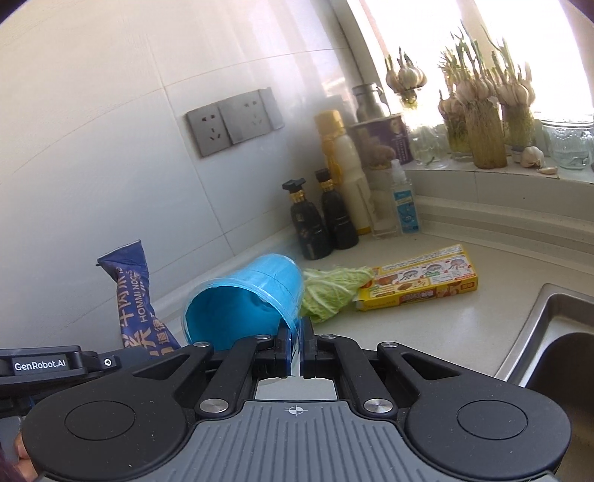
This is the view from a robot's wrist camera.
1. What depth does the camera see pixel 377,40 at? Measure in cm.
46.4
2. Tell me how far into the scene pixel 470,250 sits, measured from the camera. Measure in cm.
35.4
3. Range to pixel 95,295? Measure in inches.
14.7
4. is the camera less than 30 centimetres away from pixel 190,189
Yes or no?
No
